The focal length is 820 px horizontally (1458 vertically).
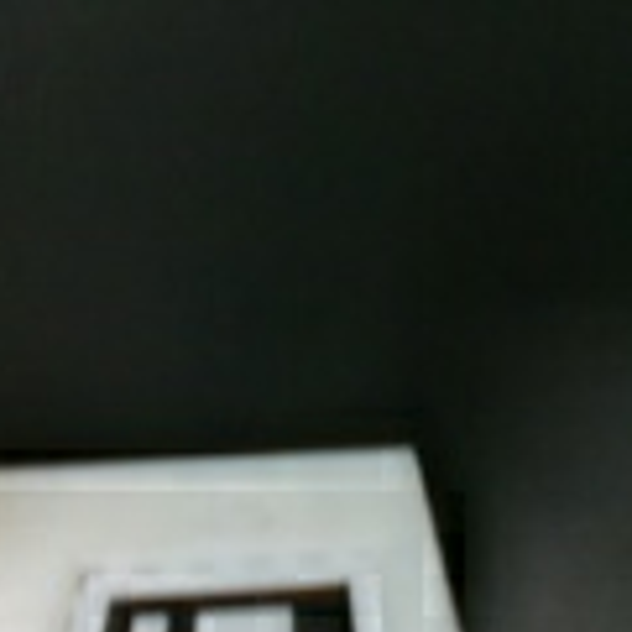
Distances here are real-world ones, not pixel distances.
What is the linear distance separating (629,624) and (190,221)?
0.179 feet

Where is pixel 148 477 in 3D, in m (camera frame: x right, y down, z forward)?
(-0.017, 0.009, 0.084)

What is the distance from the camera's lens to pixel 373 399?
0.284ft

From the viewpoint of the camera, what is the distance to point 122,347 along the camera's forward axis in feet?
0.276

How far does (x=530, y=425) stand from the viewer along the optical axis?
8.8cm

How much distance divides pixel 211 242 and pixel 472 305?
0.027 m

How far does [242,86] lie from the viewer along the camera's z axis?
3.17 inches

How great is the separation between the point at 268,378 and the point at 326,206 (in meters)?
0.012

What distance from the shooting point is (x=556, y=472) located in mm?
89

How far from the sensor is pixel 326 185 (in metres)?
0.083

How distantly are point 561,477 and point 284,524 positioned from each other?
3.2 centimetres

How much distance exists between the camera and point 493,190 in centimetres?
8.4

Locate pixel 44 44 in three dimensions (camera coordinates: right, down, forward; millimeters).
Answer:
(-26, -14, 79)

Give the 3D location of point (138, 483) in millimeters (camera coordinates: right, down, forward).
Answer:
(-18, 10, 83)

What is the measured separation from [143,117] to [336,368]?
0.024 metres

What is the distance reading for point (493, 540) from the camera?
90 millimetres

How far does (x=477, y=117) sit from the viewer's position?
82mm

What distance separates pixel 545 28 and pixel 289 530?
0.037 m
